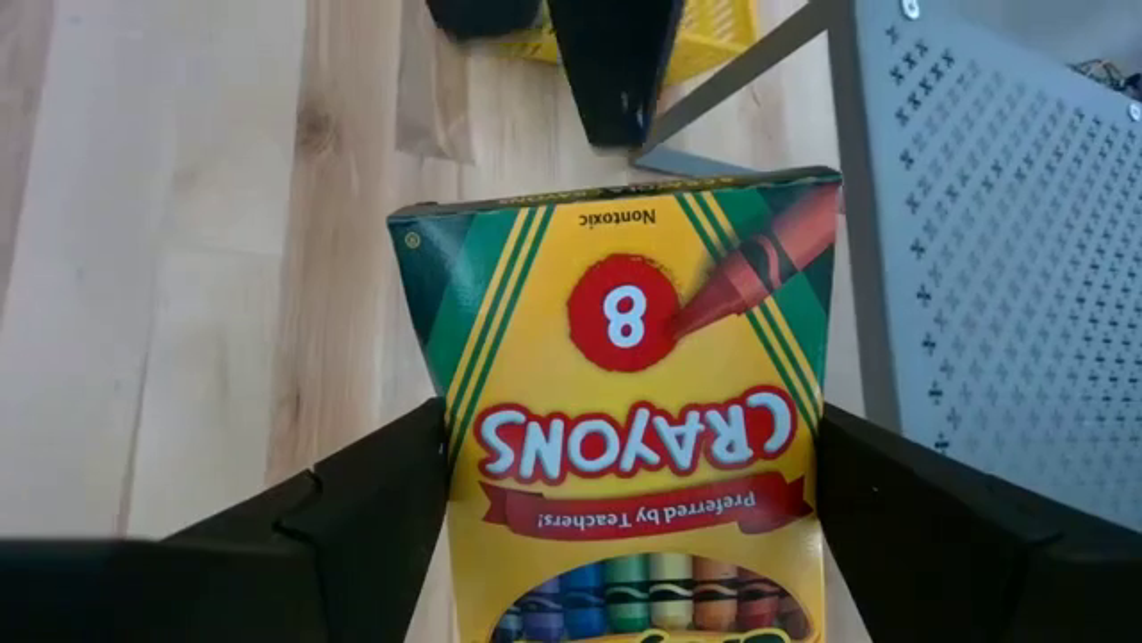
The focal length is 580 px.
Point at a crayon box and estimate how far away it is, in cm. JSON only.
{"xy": [620, 304], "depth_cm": 9.0}
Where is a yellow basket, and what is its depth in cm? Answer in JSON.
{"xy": [711, 43], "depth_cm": 30.5}
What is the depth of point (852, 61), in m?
0.198
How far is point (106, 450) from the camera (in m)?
0.211
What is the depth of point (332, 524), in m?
0.062
